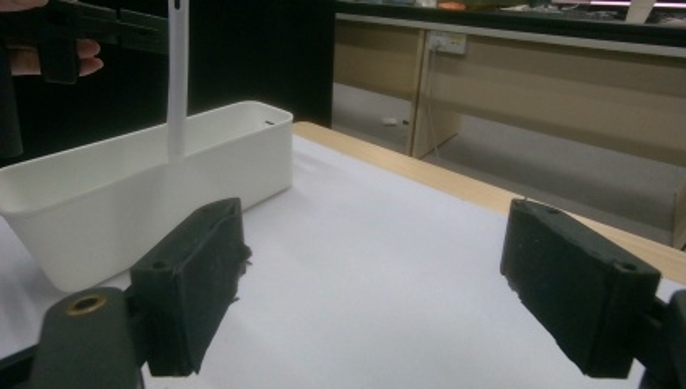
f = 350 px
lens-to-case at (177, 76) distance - 21.5 cm
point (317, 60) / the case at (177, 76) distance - 131.0 cm
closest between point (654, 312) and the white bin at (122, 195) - Point (654, 312)
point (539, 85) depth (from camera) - 148.8 cm
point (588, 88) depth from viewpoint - 138.9 cm
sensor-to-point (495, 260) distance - 35.1 cm
